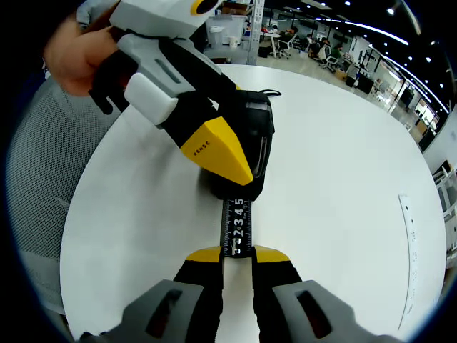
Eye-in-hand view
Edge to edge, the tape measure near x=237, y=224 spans 25mm.
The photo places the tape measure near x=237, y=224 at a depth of 127mm.
